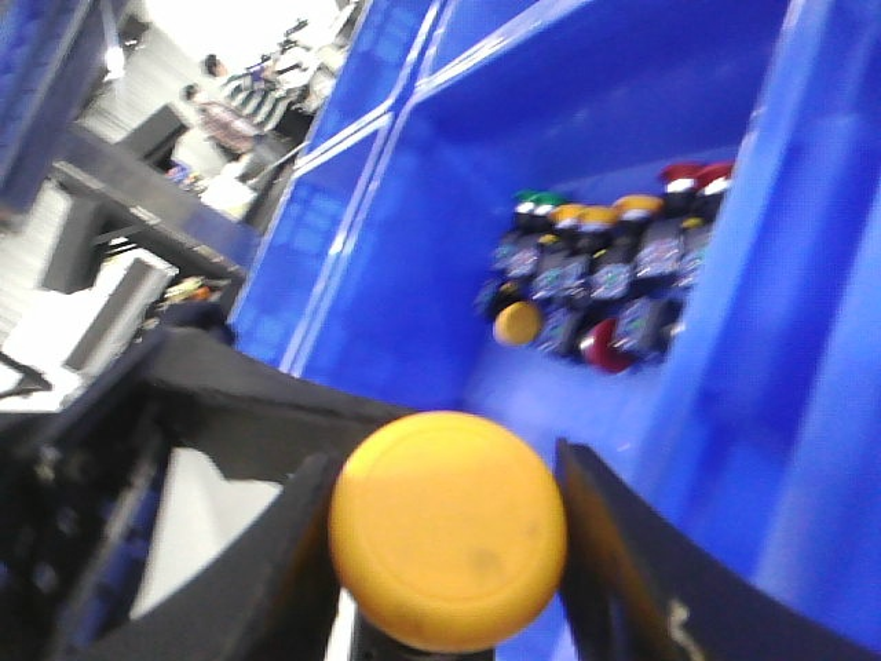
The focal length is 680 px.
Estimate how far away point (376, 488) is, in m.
0.098
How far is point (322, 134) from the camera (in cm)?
99.2
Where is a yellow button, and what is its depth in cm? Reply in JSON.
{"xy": [448, 519], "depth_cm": 9.6}
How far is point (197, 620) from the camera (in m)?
0.069
